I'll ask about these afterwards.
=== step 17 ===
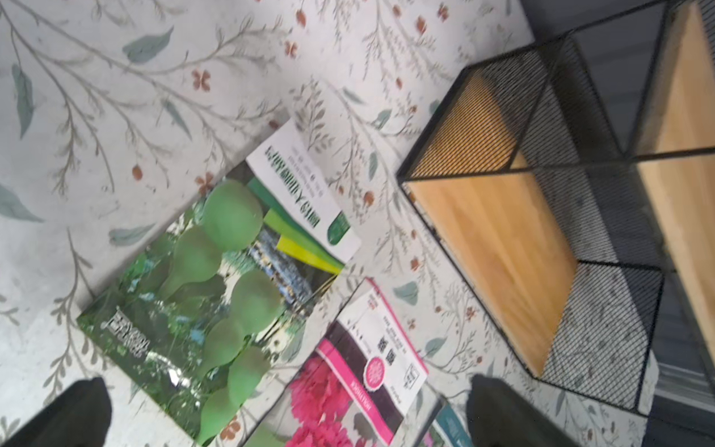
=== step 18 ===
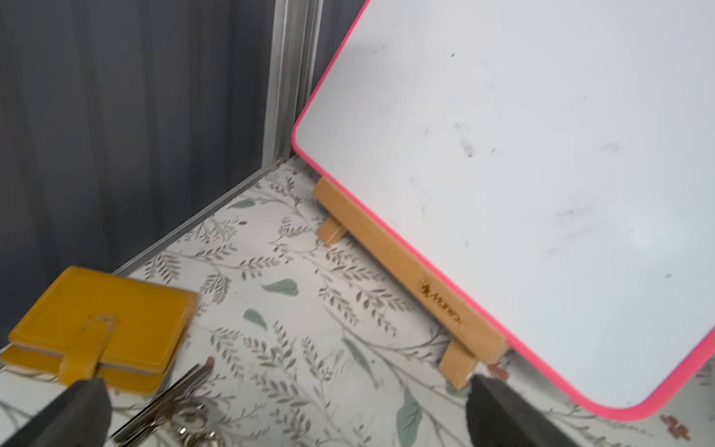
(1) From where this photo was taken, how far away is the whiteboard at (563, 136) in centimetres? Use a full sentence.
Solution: The whiteboard at (563, 136) appears at a camera distance of 28.2 cm.
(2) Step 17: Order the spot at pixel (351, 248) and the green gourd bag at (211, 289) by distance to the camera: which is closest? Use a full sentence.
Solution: In the depth comparison of the spot at pixel (351, 248) and the green gourd bag at (211, 289), the closer one is the green gourd bag at (211, 289).
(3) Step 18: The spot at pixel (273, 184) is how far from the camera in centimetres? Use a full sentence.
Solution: The photo places the spot at pixel (273, 184) at a depth of 45.2 cm.
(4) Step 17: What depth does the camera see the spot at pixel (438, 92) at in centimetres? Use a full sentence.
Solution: From the lens, the spot at pixel (438, 92) is about 38.8 cm away.
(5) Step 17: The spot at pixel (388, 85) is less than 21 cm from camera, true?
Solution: No.
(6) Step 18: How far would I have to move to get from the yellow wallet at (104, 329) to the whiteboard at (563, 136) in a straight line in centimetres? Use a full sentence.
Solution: The distance from the yellow wallet at (104, 329) to the whiteboard at (563, 136) is 33.1 cm.
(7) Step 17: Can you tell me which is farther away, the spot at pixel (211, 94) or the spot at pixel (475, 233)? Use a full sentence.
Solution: Of the spot at pixel (211, 94) and the spot at pixel (475, 233), the one with the larger depth is the spot at pixel (475, 233).
